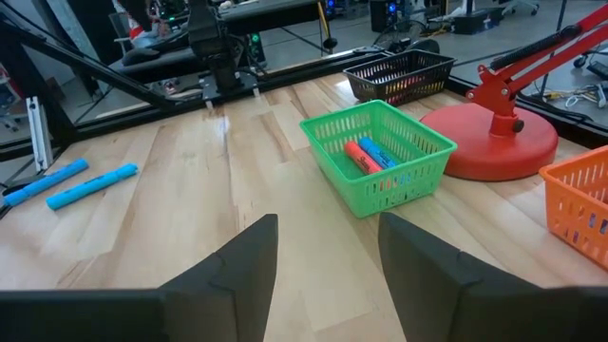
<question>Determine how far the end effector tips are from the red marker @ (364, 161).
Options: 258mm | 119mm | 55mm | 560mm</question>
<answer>258mm</answer>
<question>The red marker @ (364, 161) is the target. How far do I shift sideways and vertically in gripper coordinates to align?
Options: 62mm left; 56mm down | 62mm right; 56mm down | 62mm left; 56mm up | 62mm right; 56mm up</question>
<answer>62mm right; 56mm down</answer>
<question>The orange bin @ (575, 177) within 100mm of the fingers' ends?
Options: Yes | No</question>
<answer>No</answer>
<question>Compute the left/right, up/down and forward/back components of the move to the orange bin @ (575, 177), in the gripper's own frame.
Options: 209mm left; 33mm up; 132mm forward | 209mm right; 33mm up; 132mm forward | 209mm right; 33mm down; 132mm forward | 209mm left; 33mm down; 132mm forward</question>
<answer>209mm right; 33mm down; 132mm forward</answer>
